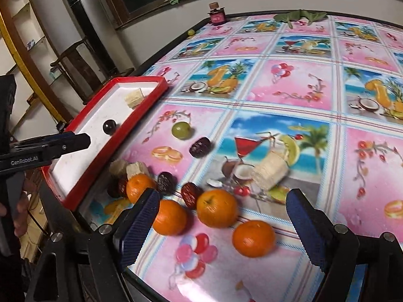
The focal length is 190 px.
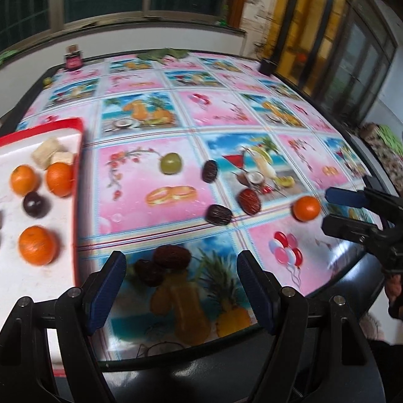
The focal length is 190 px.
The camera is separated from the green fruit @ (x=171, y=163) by 20.7 centimetres.
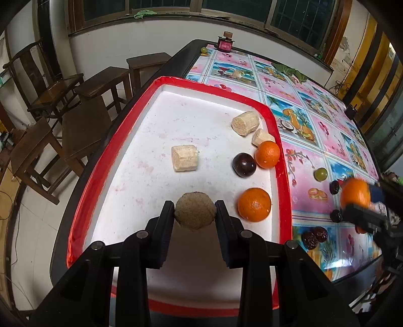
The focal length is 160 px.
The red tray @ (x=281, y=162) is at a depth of 18.1 centimetres.
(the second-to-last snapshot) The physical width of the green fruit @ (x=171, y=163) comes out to 2.6 centimetres.
